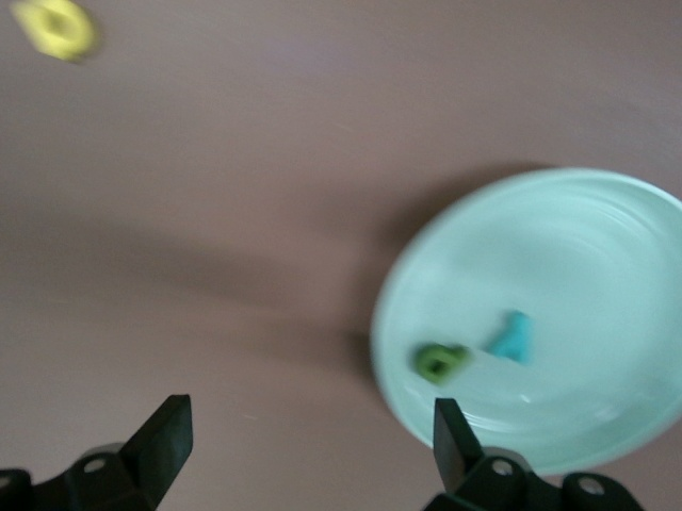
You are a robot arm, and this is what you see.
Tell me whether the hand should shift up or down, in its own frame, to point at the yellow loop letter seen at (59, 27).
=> up
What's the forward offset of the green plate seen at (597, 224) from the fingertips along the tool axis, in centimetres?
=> 7.6 centimetres
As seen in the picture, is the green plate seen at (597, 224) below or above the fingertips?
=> above
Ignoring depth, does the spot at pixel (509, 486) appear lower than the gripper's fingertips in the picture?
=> yes
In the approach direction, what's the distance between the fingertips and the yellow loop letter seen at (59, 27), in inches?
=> 2.5 inches
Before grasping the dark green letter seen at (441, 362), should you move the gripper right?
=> yes
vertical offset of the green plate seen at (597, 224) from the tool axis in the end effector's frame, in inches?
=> up 2.8 inches
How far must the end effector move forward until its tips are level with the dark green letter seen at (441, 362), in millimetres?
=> 99 millimetres
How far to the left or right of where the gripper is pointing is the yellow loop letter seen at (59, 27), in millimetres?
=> left 133 millimetres
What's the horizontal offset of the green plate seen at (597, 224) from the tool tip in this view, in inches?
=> right 6.1 inches
